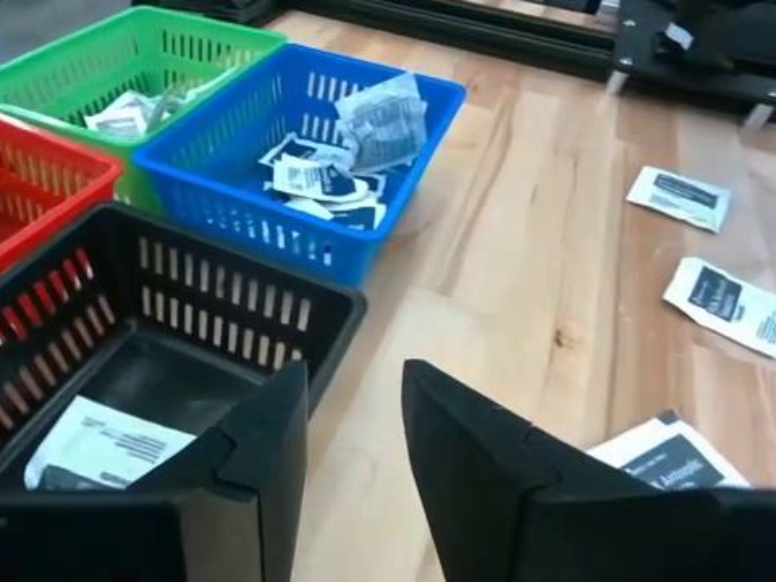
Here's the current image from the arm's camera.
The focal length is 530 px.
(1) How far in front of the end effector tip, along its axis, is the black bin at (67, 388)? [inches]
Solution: 3.1
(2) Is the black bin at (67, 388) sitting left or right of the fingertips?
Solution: left
